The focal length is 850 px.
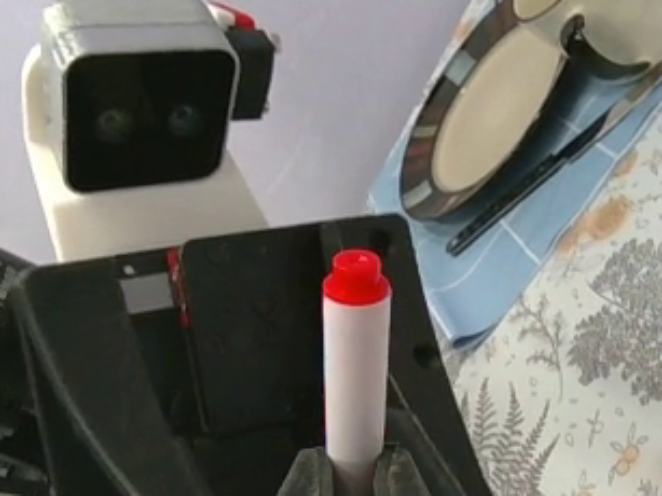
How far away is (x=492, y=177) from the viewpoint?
2.119 ft

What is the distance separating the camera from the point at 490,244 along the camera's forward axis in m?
0.625

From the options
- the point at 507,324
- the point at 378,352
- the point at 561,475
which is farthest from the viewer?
the point at 507,324

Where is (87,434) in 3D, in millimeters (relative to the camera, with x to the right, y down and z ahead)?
(-50, 38, 173)

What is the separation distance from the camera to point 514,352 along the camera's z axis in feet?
1.763

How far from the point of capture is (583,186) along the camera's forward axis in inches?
21.98

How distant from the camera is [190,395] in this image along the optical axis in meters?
0.205

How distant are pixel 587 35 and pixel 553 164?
10.4 cm

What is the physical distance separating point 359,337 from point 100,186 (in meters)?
0.117

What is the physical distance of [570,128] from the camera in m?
0.601

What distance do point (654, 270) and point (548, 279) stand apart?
0.093 metres

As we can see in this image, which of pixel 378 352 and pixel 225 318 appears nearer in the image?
pixel 378 352

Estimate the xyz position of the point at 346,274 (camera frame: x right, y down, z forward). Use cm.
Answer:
(0.2, 0.4, 12.3)

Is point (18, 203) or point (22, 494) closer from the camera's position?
point (22, 494)

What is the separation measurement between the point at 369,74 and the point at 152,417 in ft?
2.575

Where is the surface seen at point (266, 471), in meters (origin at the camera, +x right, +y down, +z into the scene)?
(-0.016, 0.057, 0.211)

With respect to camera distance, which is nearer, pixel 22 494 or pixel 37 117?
pixel 37 117

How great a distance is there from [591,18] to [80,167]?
1.275ft

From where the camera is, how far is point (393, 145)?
37.23 inches

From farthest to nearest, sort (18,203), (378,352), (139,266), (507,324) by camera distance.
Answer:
1. (18,203)
2. (507,324)
3. (139,266)
4. (378,352)

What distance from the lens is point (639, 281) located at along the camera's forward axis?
1.524ft

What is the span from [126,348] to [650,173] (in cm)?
40.1

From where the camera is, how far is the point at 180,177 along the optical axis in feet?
0.751
